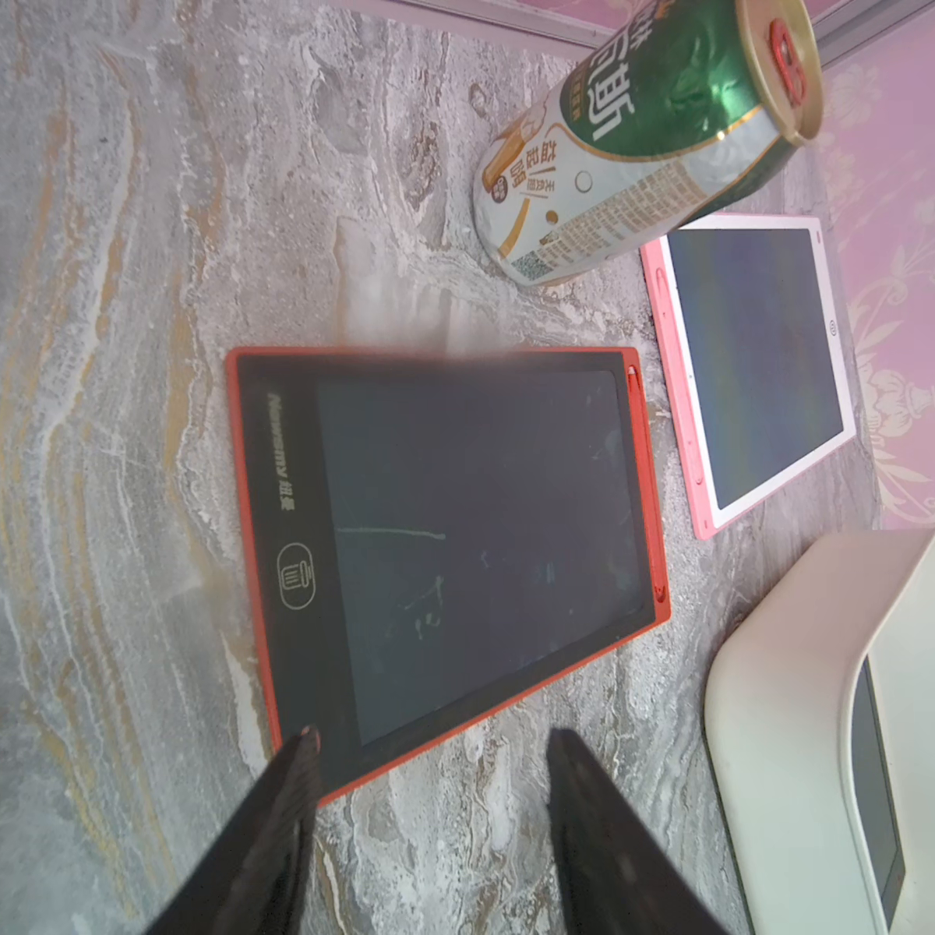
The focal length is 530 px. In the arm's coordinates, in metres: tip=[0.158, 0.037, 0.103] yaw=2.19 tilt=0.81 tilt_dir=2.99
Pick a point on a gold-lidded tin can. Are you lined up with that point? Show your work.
Gold-lidded tin can: pixel (671, 125)
Going straight down, the gripper lands at: (266, 646)
Error right in the image ~ 0.088 m
Error up in the image ~ 0.149 m
Image right, in the arm's axes = (cos(yaw), sin(yaw)) = (cos(2.19), sin(2.19)) = (-0.580, 0.814)
Image up, in the arm's axes = (-sin(yaw), cos(yaw)) = (-0.814, -0.580)
Move = error right * image right + error up * image up = 0.088 * (-0.580, 0.814) + 0.149 * (-0.814, -0.580) = (-0.172, -0.015) m
New position = tip + move = (0.158, 0.037) + (-0.172, -0.015) = (-0.014, 0.022) m
Distance to move = sqrt((-0.172)**2 + (-0.015)**2) = 0.173 m
Lined up (within 0.02 m)? 0.173 >= 0.02, so no
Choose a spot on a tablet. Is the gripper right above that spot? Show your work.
Tablet: pixel (448, 492)
Going straight down, the gripper lands at: (266, 646)
Error right in the image ~ 0.073 m
Error up in the image ~ 0.047 m
Image right, in the arm's axes = (cos(yaw), sin(yaw)) = (cos(2.19), sin(2.19)) = (-0.580, 0.814)
Image up, in the arm's axes = (-sin(yaw), cos(yaw)) = (-0.814, -0.580)
Move = error right * image right + error up * image up = 0.073 * (-0.580, 0.814) + 0.047 * (-0.814, -0.580) = (-0.081, 0.032) m
New position = tip + move = (0.158, 0.037) + (-0.081, 0.032) = (0.077, 0.069) m
Distance to move = sqrt((-0.081)**2 + 0.032**2) = 0.087 m
Lined up (within 0.02 m)? 0.087 >= 0.02, so no
